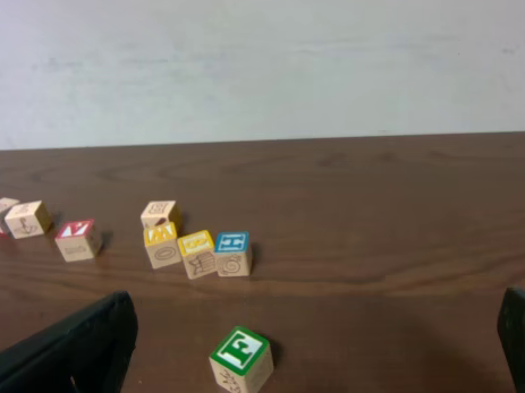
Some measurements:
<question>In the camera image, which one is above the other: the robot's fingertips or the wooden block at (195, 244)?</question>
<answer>The wooden block at (195, 244) appears above the robot's fingertips in the camera image.</answer>
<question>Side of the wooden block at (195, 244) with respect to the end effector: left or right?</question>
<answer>My answer: left.</answer>
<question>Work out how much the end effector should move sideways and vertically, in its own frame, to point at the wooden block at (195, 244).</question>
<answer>Move 11 cm to the left and 12 cm down.</answer>
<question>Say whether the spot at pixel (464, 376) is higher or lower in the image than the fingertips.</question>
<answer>The spot at pixel (464, 376) is lower in the image.</answer>
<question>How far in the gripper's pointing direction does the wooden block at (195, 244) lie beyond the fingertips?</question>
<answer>The wooden block at (195, 244) is 22 cm ahead.</answer>
